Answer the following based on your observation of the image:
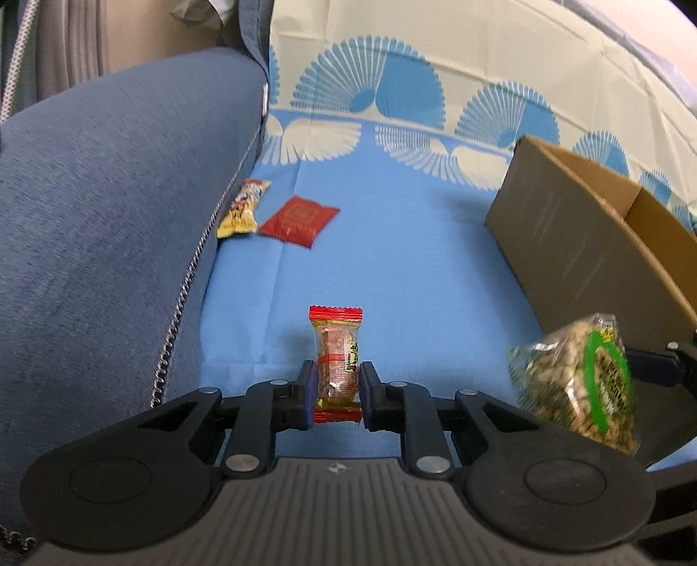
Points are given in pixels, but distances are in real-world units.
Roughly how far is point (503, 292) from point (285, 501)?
0.308 metres

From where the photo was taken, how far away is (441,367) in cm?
22.6

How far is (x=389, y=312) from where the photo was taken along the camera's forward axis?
0.855 feet

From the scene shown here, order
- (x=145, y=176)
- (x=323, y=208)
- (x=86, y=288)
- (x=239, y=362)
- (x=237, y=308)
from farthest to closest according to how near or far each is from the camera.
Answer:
(x=323, y=208) → (x=237, y=308) → (x=239, y=362) → (x=145, y=176) → (x=86, y=288)

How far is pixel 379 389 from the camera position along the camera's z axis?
0.353 feet

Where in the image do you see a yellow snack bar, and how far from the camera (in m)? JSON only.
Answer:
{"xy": [244, 209], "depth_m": 0.313}

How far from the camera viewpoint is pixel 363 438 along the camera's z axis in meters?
0.182

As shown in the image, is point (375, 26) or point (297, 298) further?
point (375, 26)

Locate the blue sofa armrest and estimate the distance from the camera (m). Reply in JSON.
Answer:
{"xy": [109, 218], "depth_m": 0.113}

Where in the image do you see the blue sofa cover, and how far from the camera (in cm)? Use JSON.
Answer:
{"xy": [392, 270], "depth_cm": 29.8}

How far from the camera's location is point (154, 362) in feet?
0.490

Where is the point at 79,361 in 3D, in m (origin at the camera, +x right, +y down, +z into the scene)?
(-0.096, 0.026, 0.088)

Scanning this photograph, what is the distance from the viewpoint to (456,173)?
492mm

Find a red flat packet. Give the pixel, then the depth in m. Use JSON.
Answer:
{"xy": [301, 220], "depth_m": 0.322}

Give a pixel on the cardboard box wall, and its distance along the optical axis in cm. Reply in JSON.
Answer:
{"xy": [580, 244], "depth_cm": 21.9}

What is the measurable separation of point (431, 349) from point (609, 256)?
0.539ft

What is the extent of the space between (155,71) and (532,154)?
38.7cm

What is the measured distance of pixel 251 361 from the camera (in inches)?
8.33

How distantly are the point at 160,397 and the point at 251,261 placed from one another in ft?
0.545

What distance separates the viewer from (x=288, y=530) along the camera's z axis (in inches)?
1.68

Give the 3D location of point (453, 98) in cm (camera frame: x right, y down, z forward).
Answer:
(21.2, -36.0, 50.3)

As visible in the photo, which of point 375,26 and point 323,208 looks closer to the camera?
point 323,208
